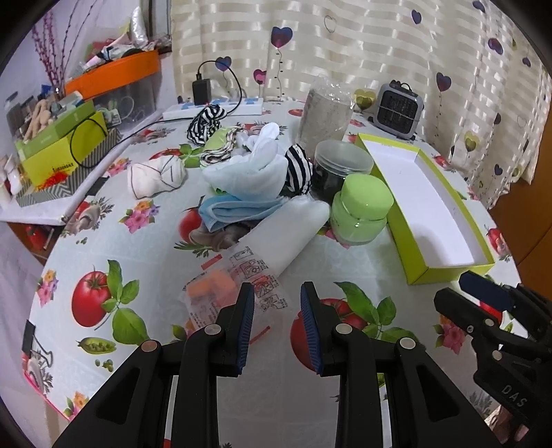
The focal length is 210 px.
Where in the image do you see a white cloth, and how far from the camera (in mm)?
[248,172], 184 mm

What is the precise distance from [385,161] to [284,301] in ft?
1.07

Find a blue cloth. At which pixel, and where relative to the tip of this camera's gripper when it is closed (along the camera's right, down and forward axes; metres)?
[242, 208], offset (-0.031, -0.058, 0.064)

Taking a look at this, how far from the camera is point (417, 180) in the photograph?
311mm

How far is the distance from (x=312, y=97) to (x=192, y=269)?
26.9 cm

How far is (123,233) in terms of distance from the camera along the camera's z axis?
0.21 m

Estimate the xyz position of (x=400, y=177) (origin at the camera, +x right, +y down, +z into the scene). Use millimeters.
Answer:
(213, -97, 308)

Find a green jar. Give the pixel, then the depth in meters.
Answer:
(361, 210), 0.176 meters

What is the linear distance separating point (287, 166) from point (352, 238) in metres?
0.10

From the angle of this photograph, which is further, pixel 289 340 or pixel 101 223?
pixel 101 223

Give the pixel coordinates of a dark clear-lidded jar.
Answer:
(340, 169)

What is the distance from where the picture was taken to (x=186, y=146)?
1.114 feet

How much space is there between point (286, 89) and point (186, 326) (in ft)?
2.03

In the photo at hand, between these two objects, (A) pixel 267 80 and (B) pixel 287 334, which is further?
(A) pixel 267 80

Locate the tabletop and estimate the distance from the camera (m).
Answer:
[104,241], 0.201 m

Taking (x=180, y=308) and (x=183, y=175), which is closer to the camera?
(x=180, y=308)

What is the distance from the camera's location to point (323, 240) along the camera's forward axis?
219 millimetres

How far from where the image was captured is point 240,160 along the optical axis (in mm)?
196

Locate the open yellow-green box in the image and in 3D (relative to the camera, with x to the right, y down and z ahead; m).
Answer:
(445, 275), at (0.185, 0.046, 0.173)

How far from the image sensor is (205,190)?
26.1 cm

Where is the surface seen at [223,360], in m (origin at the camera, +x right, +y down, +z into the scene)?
(-0.018, 0.045, 0.065)

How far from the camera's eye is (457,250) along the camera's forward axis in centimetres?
21.6

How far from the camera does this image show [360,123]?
0.47m
